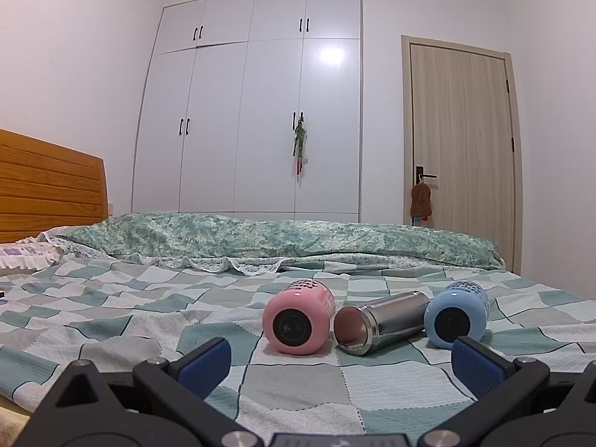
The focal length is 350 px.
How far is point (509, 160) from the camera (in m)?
2.366
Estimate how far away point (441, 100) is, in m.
2.326
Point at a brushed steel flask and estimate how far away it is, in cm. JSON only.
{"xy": [381, 322], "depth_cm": 40.5}
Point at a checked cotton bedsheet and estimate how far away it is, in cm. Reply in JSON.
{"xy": [297, 385], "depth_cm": 30.6}
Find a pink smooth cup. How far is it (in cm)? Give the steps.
Position in the image: (299, 323)
Endpoints: (264, 307), (329, 325)
Span in the image = sqrt((329 - 264)**2 + (325 - 307)**2) = 67 px
Real span ~ 8.0 cm
Distance = focal length * real span / span in the image = 350 * 8.0 / 67 = 41.8 cm
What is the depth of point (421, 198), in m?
2.331
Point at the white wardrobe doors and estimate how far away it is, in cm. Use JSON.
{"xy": [269, 126], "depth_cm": 230.3}
